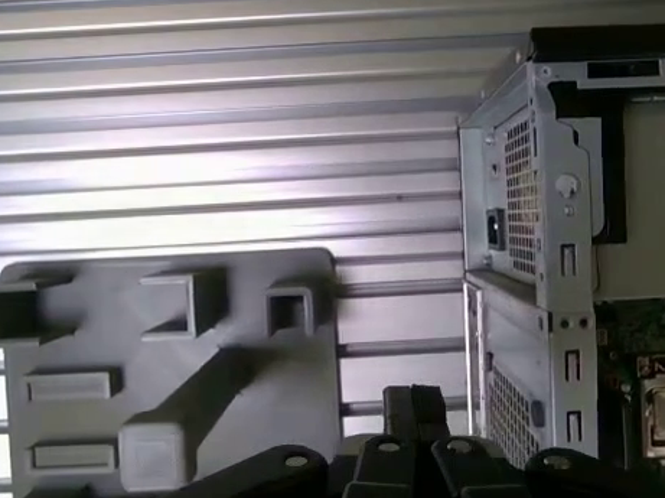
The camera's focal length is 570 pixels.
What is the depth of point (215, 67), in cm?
37.1
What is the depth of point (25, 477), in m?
0.369
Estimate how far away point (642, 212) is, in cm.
21.8
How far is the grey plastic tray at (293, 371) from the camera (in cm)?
37.2
